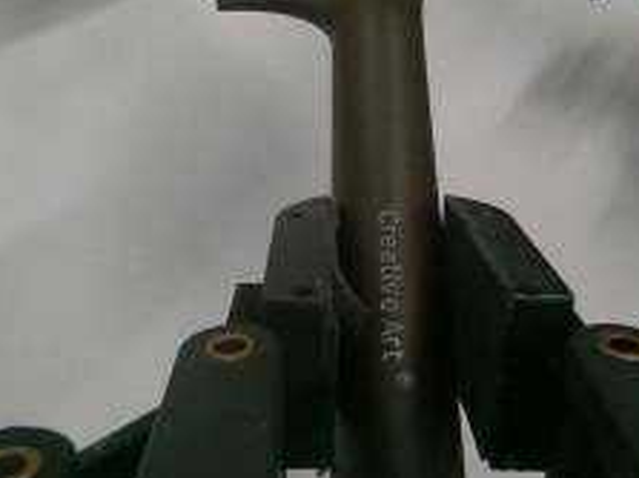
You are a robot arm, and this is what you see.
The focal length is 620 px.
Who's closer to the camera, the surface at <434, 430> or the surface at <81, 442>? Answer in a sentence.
Comparing the surface at <434, 430> with the surface at <81, 442>, the nearer to the camera is the surface at <434, 430>.

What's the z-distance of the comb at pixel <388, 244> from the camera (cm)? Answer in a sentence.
The range from the camera to the comb at pixel <388, 244> is 9.2 centimetres.

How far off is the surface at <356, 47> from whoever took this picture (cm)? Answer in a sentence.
The estimated depth of the surface at <356, 47> from the camera is 11.4 centimetres.

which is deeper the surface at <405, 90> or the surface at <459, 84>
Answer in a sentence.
Of the surface at <405, 90> and the surface at <459, 84>, the camera is farther from the surface at <459, 84>.

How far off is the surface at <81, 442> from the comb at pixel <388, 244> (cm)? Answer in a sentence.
The direct distance between the comb at pixel <388, 244> and the surface at <81, 442> works out to 10.2 centimetres.

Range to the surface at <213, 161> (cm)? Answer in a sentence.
Seen from the camera, the surface at <213, 161> lies at a depth of 21.3 centimetres.

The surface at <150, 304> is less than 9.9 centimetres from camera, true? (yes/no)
no

